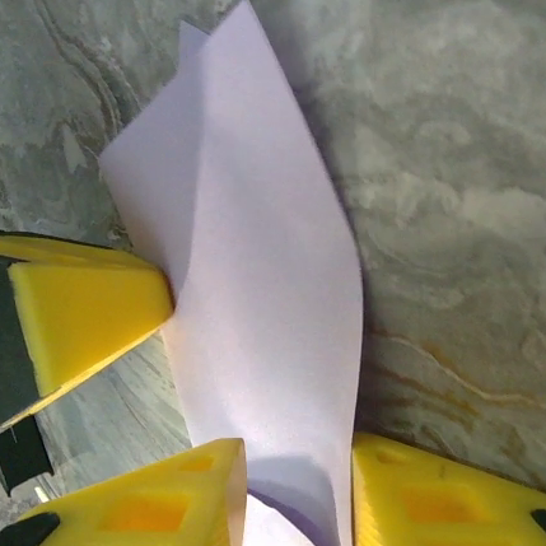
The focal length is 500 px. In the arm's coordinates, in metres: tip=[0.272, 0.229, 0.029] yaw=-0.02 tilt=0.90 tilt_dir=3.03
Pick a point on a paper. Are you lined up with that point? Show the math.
Paper: pixel (218, 180)
Going straight down, the gripper lands at: (337, 433)
Error right in the image ≈ -0.035 m
Error up in the image ≈ 0.046 m
Image right, in the arm's axes = (cos(yaw), sin(yaw)) = (cos(-0.02), sin(-0.02)) = (1.000, -0.020)
Image up, in the arm's axes = (-sin(yaw), cos(yaw)) = (0.020, 1.000)
Move = error right × image right + error up × image up = -0.035 × (1.000, -0.020) + 0.046 × (0.020, 1.000) = (-0.034, 0.047) m
New position = tip + move = (0.272, 0.229) + (-0.034, 0.047) = (0.238, 0.276) m
Length of the move = √((-0.034)² + 0.047²) = 0.058 m
Lined up (within 0.02 m)? 0.058 ≥ 0.02, so no
